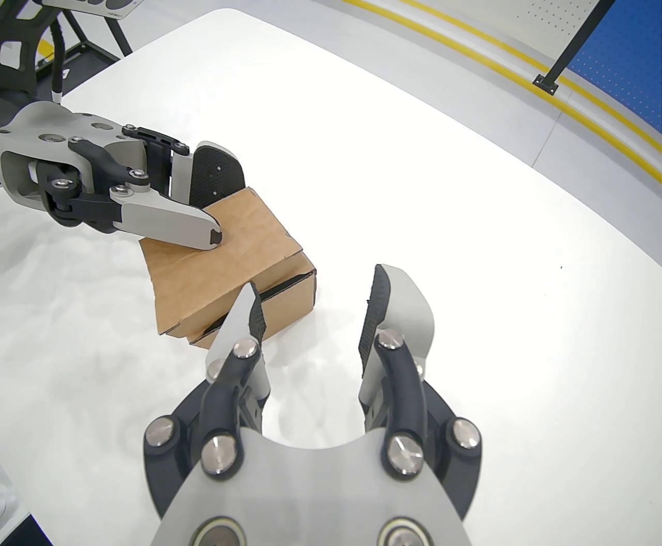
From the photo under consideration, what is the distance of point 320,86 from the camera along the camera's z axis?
0.335 metres

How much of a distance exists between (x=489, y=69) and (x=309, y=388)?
201.2 centimetres

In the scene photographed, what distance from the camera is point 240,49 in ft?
1.189

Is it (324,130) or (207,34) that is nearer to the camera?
(324,130)

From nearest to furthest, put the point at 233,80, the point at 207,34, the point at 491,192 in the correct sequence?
the point at 491,192 → the point at 233,80 → the point at 207,34

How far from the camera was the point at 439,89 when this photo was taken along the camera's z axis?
1269 mm

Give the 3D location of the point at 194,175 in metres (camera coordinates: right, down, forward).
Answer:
(-0.087, -0.071, 0.172)

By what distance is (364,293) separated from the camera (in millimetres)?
237

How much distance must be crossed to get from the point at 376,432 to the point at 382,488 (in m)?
0.011

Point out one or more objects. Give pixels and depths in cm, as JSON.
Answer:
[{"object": "carton", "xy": [242, 242], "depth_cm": 15.3}]

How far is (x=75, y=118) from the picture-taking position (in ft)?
0.470

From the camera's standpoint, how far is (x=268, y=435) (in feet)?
0.650

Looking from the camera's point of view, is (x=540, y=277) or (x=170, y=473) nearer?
(x=170, y=473)

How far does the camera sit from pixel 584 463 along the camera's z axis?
193mm

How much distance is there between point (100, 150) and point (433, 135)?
0.337 metres

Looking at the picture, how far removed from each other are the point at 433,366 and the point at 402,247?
11.4cm

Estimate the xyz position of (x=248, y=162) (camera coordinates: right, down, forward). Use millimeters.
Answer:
(-83, -134, 286)

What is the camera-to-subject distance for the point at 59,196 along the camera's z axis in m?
0.115
